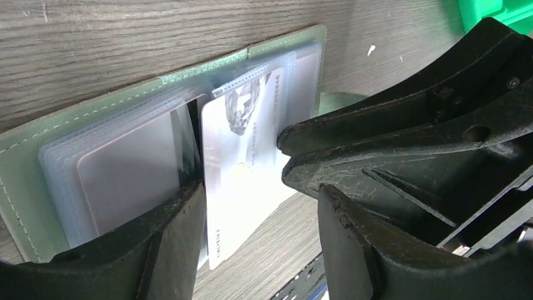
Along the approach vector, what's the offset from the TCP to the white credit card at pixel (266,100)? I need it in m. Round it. I'd say 0.04 meters.
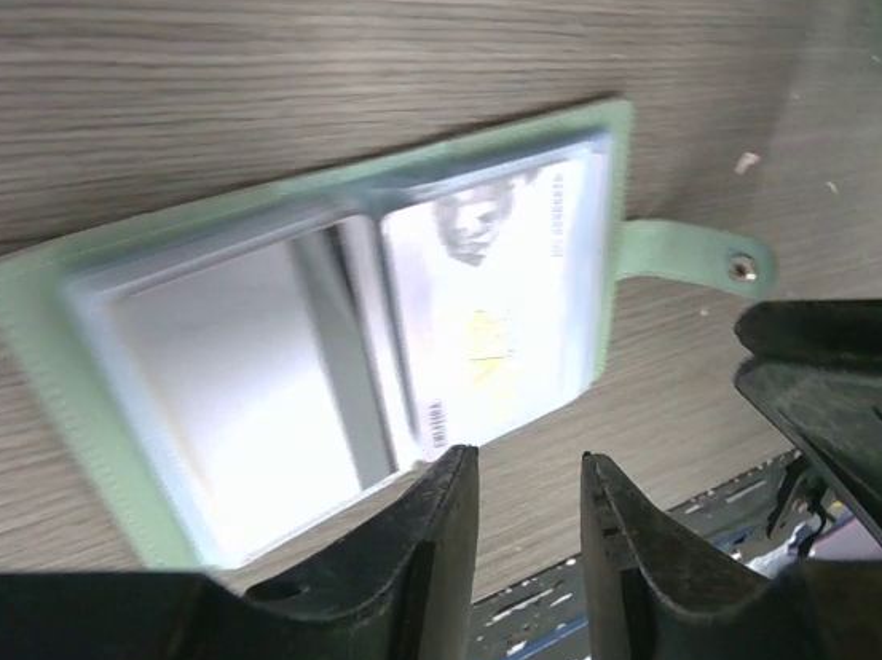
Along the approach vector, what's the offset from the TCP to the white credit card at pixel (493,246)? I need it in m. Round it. I'd say 0.06 meters.
